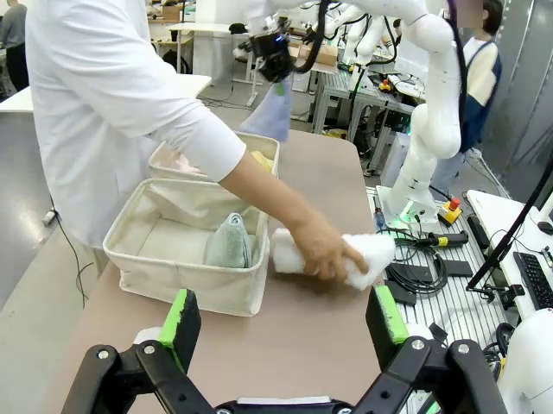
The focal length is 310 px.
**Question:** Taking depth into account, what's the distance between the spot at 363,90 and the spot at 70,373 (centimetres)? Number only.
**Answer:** 250

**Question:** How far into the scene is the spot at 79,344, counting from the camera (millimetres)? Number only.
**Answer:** 447

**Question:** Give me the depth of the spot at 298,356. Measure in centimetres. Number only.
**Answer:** 51

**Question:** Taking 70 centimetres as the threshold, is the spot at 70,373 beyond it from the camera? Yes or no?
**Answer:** no

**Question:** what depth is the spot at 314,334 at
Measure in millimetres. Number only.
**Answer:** 547

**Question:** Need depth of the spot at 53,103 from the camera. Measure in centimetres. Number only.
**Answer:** 45

